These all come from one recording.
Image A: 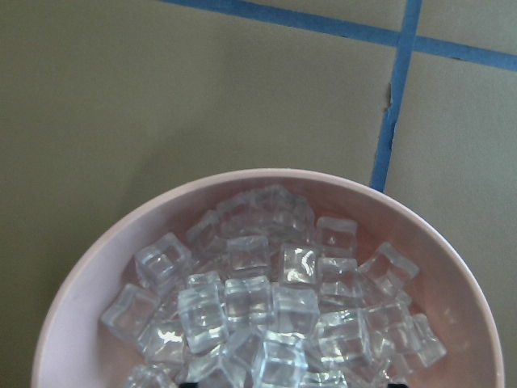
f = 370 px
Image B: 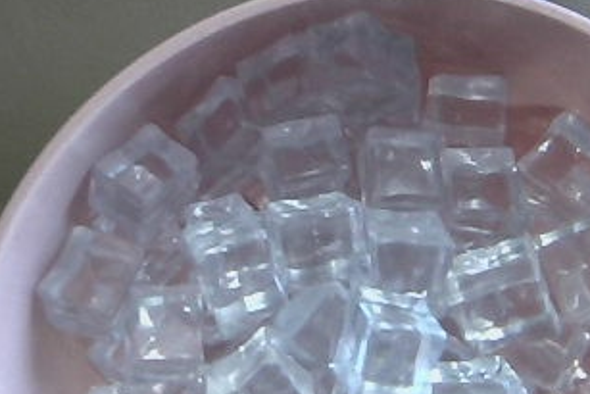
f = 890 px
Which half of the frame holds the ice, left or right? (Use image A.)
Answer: left
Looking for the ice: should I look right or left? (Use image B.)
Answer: left
